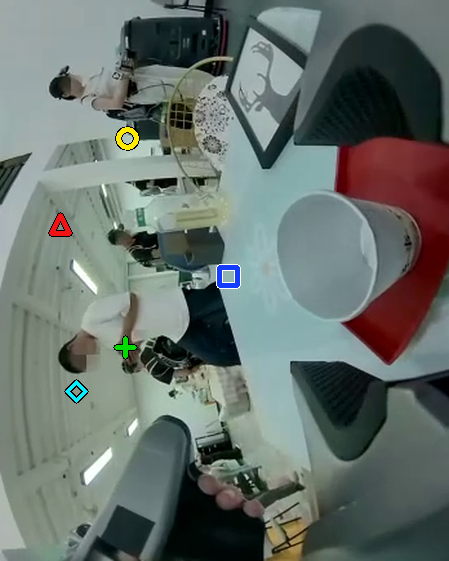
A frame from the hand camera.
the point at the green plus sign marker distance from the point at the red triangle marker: 3.2 m.
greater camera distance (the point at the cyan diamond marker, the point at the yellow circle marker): The point at the yellow circle marker.
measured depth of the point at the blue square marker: 0.5 m.
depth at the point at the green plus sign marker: 0.9 m.
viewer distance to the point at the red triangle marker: 2.6 m.
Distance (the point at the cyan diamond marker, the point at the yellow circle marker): 5.5 m.
